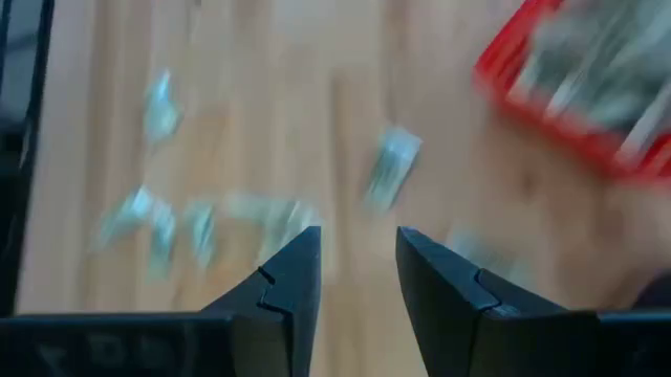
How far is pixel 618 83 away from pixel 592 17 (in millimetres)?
42

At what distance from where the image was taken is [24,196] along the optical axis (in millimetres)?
341

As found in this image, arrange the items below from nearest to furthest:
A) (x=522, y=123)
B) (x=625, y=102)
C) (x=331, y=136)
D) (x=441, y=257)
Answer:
(x=441, y=257) < (x=625, y=102) < (x=522, y=123) < (x=331, y=136)

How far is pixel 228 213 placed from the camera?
0.271 metres

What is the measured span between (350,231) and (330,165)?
0.167ft

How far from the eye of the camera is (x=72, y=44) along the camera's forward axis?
14.33 inches

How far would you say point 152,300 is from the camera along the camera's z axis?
0.277 m

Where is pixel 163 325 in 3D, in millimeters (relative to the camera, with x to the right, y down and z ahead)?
(-17, 14, 34)

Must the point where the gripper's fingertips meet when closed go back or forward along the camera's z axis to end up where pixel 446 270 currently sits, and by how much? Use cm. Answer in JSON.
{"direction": "back", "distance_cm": 3.3}

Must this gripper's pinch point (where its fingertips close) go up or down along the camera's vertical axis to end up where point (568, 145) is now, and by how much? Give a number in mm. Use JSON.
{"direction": "up", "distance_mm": 42}

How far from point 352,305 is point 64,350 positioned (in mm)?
210

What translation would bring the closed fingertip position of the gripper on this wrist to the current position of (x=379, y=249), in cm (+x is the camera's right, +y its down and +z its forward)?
(2.0, 2.4, 12.3)

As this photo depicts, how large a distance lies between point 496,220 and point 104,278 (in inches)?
12.53

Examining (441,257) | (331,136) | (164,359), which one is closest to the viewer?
(164,359)

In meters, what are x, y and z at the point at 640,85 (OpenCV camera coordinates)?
(0.163, -0.054, 0.180)

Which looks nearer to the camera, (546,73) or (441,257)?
(441,257)

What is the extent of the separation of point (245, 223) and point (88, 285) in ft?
0.534

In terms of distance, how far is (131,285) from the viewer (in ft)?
0.935

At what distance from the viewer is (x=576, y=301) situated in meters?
0.194

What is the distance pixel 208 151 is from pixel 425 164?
0.583 ft

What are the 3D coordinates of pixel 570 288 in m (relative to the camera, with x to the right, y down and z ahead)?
(0.138, 0.059, 0.196)

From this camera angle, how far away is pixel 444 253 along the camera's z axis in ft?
0.282

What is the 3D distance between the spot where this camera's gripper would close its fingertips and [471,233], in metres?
0.133

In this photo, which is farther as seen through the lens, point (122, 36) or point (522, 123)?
point (122, 36)

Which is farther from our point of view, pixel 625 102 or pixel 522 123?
pixel 522 123

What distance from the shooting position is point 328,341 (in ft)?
0.756

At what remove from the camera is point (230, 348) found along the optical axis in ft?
0.112
